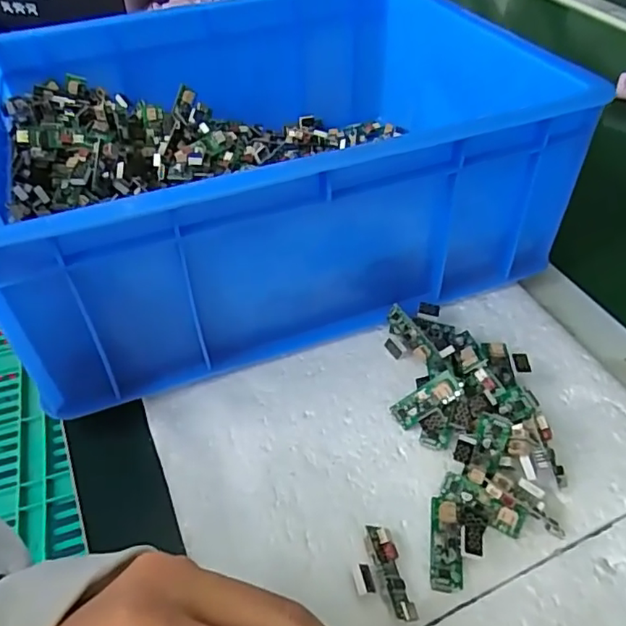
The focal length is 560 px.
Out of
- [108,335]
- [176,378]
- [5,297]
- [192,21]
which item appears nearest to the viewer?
[5,297]

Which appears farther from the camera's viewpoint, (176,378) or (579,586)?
(176,378)

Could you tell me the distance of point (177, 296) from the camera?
287 millimetres

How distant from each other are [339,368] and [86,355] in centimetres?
14.0

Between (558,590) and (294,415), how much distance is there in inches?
5.75

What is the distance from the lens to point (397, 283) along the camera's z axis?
346mm

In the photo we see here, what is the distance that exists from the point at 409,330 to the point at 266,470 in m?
0.114

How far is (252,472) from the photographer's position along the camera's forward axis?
0.289 m

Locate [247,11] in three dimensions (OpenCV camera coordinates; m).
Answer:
(-0.050, -0.230, 0.417)

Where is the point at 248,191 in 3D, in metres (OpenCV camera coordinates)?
(-0.028, -0.054, 0.245)

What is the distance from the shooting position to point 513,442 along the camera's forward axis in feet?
0.888

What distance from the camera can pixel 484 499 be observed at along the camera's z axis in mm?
274

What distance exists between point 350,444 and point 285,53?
1.040 feet

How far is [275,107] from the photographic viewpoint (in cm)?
47.4

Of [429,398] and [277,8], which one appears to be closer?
[429,398]

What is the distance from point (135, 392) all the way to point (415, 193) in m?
0.186

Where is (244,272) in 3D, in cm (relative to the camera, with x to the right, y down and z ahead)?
(-3.6, -2.1, 29.1)

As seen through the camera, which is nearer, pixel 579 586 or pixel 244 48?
pixel 579 586

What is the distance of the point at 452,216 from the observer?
12.56 inches

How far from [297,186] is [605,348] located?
0.761 ft

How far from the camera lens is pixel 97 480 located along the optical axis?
0.993 ft

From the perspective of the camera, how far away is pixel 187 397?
32.5 cm

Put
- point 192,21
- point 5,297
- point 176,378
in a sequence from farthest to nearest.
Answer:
point 192,21
point 176,378
point 5,297
